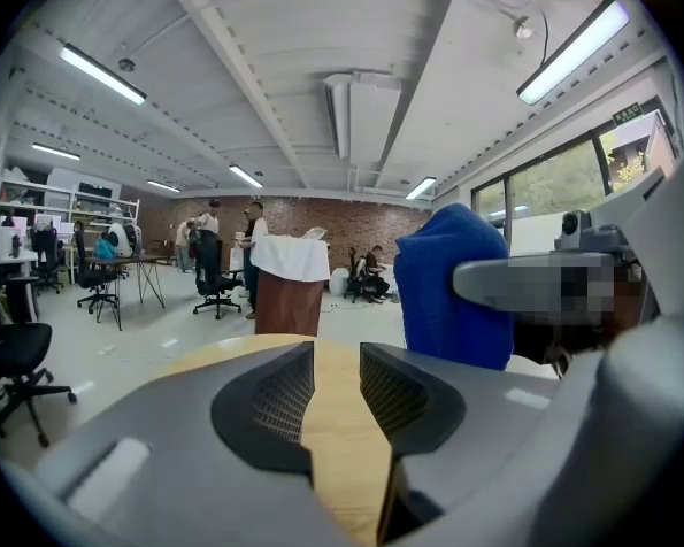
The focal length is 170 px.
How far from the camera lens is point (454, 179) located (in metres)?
2.881

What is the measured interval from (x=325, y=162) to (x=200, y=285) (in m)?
3.123

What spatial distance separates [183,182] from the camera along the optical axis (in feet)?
11.385

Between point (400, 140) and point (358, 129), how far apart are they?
770 millimetres

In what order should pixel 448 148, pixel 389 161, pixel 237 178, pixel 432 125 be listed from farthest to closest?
pixel 237 178, pixel 389 161, pixel 448 148, pixel 432 125

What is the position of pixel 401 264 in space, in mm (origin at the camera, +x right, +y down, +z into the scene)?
(45, -6, 128)

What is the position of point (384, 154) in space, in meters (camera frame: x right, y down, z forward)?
(0.749, -2.024, 2.541)

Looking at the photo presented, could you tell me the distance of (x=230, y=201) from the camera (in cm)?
414.1

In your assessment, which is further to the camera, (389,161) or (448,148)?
(389,161)

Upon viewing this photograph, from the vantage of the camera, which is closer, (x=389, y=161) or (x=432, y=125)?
(x=432, y=125)

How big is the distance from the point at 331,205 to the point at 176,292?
3.890 m

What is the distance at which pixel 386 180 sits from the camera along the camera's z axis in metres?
3.532

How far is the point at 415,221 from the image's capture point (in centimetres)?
424.8

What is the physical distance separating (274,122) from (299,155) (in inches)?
43.43

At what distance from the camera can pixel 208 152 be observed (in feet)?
7.574

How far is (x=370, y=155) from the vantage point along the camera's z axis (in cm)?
227.1

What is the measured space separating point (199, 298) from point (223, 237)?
8.334 ft

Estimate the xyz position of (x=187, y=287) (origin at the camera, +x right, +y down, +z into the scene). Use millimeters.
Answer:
(-3007, 332, 2697)

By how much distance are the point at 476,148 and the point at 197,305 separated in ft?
16.136

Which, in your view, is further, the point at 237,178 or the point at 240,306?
the point at 237,178

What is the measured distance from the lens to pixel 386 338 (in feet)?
7.218

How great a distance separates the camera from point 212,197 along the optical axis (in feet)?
13.380

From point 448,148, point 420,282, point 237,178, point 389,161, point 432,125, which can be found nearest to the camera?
point 420,282
